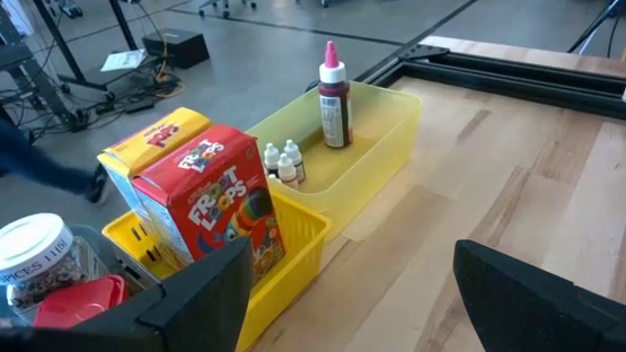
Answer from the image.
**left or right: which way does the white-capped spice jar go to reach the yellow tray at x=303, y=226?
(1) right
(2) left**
(1)

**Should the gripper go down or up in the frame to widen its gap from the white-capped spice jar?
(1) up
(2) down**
(1)

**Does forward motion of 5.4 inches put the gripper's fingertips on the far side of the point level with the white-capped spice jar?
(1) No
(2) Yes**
(2)

